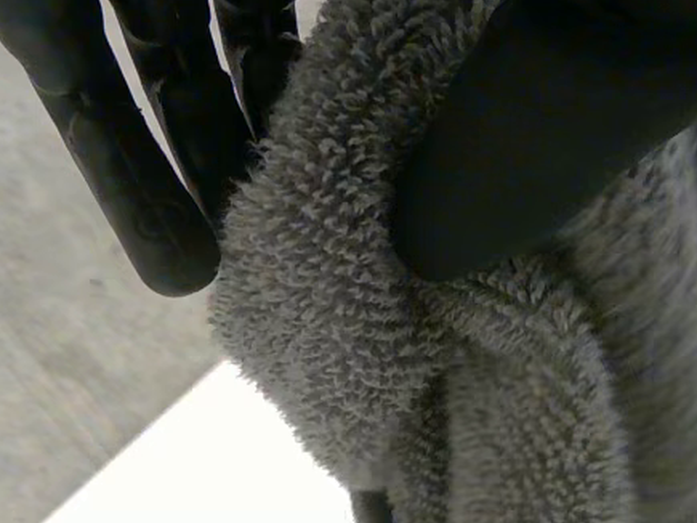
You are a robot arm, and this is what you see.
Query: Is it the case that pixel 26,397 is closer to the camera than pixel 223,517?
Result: No
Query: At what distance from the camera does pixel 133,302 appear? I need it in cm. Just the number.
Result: 66.1
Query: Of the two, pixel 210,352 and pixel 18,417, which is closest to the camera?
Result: pixel 18,417
